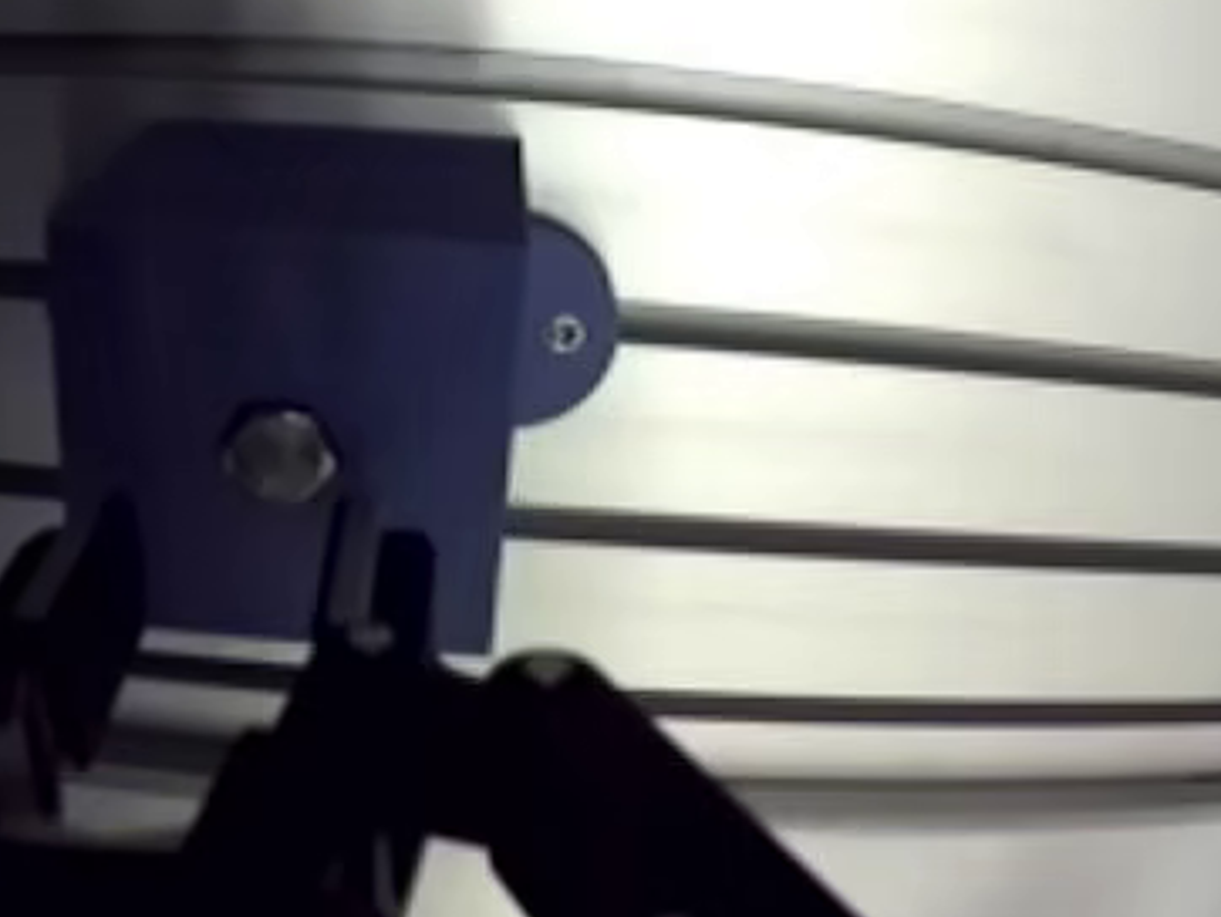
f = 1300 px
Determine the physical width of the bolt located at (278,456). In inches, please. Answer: Best guess: 0.7in.
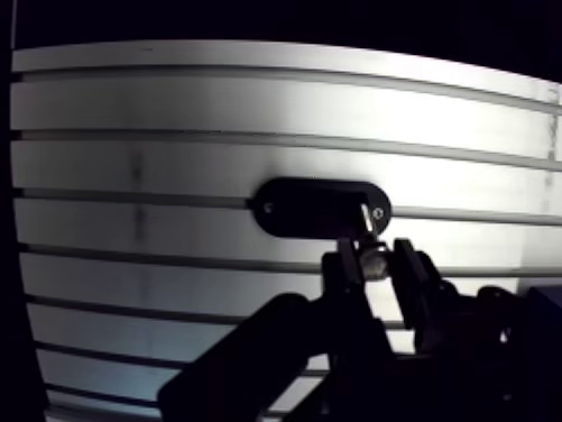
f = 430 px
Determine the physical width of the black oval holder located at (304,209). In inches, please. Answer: Best guess: 1.7in.
